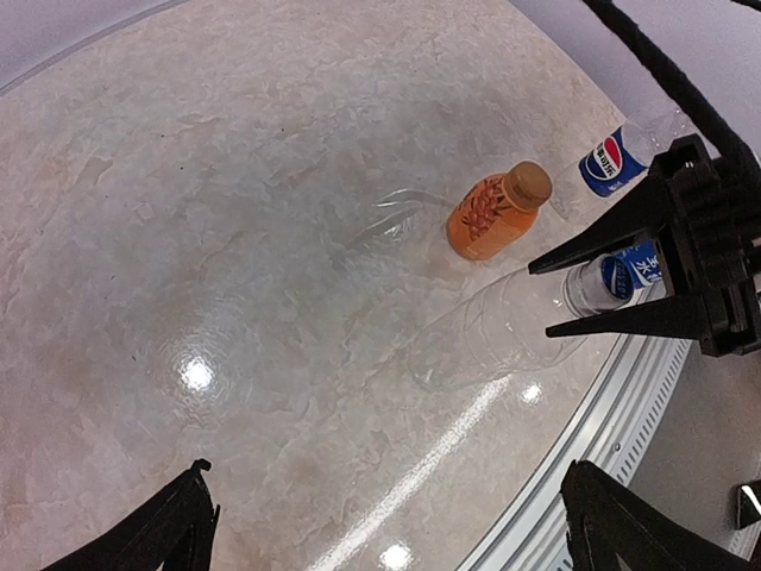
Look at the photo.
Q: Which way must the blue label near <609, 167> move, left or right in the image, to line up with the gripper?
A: left
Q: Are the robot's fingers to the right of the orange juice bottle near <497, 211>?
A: no
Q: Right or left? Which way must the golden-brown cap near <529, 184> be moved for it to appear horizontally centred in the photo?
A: left
